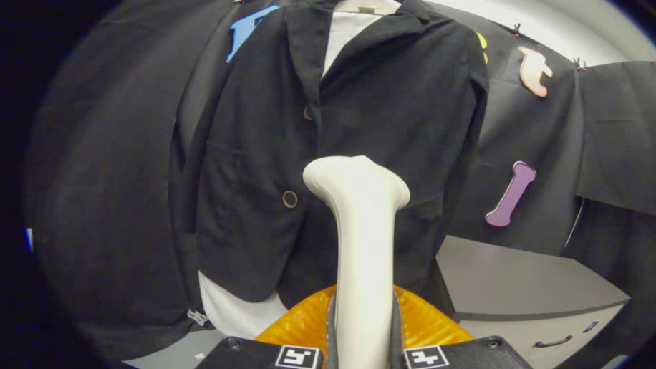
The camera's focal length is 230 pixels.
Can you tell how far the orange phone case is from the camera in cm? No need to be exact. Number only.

not in this picture

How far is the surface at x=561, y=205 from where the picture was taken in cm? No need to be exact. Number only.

56

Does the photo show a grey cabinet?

yes

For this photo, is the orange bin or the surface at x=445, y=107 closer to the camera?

not found

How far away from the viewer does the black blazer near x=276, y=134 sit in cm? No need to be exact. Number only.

29

